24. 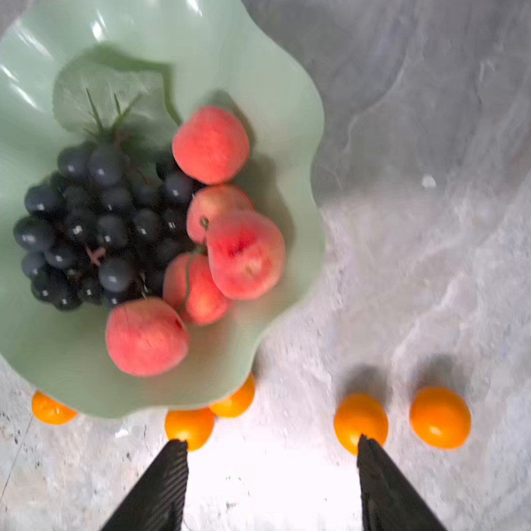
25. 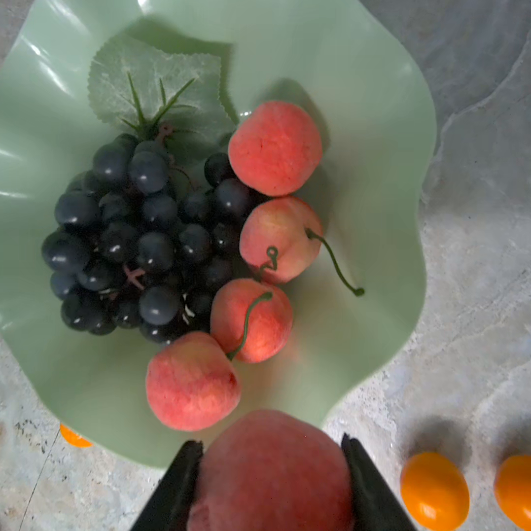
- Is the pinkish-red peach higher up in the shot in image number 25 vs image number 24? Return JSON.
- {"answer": "no"}
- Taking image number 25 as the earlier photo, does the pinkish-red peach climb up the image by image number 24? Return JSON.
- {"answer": "yes"}
